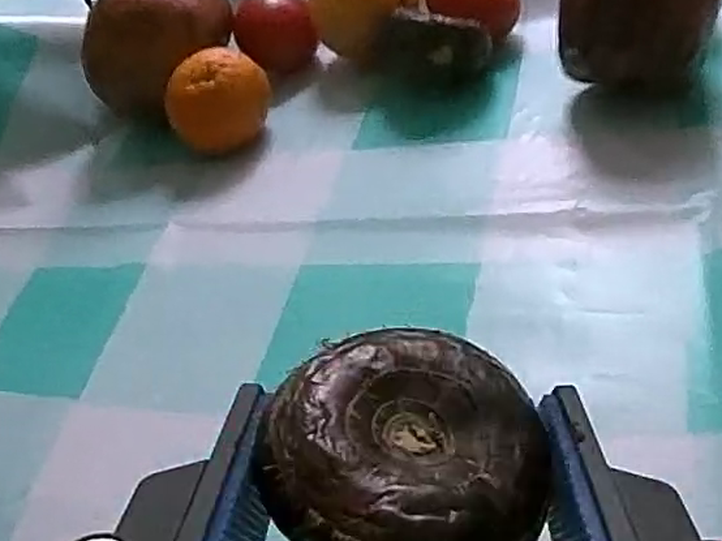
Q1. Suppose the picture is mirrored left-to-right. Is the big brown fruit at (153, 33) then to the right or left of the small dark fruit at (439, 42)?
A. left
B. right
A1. B. right

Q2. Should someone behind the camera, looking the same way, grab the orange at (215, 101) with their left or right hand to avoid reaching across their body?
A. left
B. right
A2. A. left

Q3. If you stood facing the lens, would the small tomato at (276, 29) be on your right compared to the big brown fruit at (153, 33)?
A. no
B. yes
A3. A. no

